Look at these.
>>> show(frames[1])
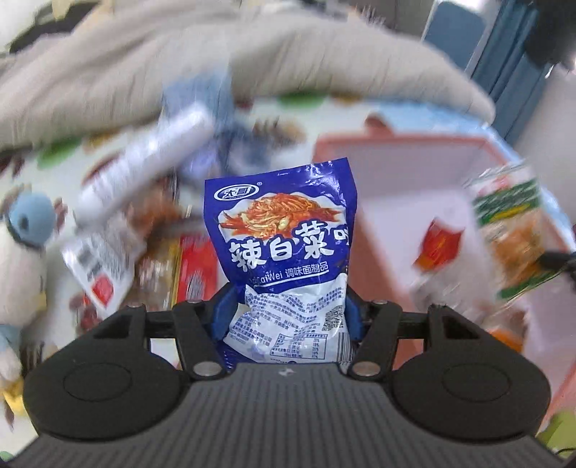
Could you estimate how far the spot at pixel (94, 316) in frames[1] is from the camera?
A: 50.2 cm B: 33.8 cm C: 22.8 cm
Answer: C
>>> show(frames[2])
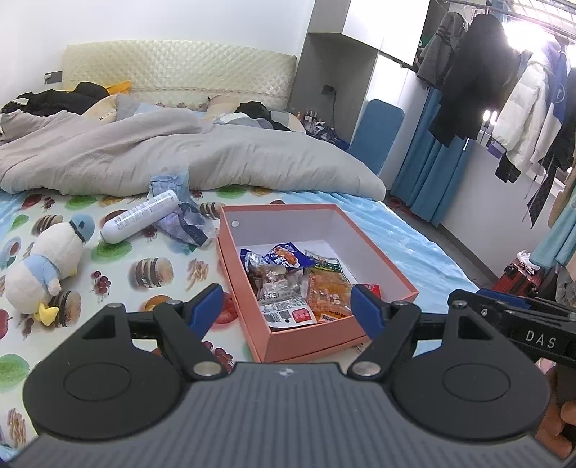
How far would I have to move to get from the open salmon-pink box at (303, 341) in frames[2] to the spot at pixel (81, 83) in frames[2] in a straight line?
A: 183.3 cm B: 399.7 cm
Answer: A
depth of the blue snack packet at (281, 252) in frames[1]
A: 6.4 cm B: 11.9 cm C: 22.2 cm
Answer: B
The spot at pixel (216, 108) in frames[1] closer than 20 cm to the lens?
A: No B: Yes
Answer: A
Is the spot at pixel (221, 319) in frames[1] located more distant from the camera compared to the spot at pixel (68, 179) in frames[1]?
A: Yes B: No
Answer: B
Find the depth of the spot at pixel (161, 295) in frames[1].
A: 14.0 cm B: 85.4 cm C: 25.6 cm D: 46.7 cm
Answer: C
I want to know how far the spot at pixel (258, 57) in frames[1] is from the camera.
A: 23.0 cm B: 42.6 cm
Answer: B
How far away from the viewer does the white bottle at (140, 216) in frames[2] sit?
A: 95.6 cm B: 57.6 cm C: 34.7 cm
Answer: B
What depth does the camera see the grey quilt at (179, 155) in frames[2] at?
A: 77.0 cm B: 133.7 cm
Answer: A
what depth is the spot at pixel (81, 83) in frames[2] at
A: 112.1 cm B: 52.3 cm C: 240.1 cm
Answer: A
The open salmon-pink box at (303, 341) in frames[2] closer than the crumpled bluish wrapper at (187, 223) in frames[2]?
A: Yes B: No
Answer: A
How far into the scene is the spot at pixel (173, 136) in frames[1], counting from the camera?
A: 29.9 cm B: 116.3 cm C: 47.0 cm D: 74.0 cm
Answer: A
